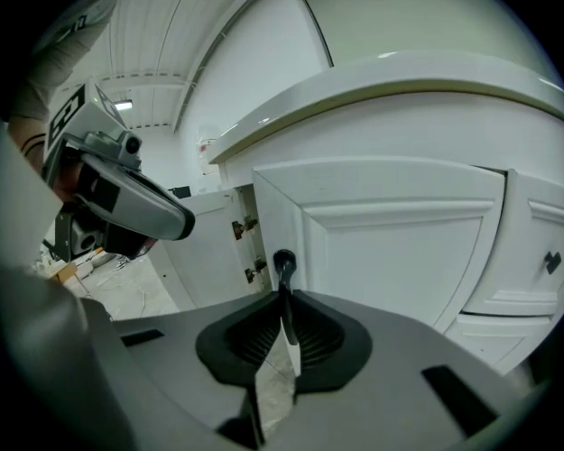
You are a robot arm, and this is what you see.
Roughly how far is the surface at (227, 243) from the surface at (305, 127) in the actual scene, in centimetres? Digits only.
37.3

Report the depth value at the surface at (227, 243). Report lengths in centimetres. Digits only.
41.5

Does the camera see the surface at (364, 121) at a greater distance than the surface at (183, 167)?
No

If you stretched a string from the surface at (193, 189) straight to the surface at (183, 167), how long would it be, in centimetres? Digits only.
92.0

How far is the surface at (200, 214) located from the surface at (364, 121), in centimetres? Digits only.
39.5

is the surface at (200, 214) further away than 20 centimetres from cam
Yes

